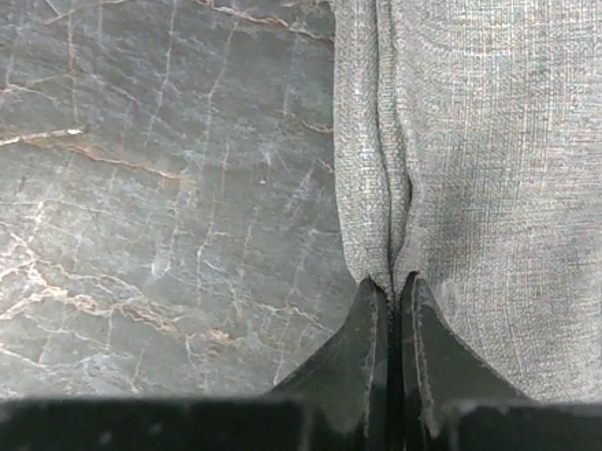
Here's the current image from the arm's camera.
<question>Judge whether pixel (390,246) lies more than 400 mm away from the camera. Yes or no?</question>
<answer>No.</answer>
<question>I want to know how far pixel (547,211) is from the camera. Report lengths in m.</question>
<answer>0.156 m.</answer>
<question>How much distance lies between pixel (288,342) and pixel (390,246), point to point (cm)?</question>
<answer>4.2 cm.</answer>
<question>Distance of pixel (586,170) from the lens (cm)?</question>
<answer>15.5 cm.</answer>
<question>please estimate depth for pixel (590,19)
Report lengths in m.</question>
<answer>0.148 m.</answer>
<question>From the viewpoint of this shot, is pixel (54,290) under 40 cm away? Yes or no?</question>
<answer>Yes.</answer>
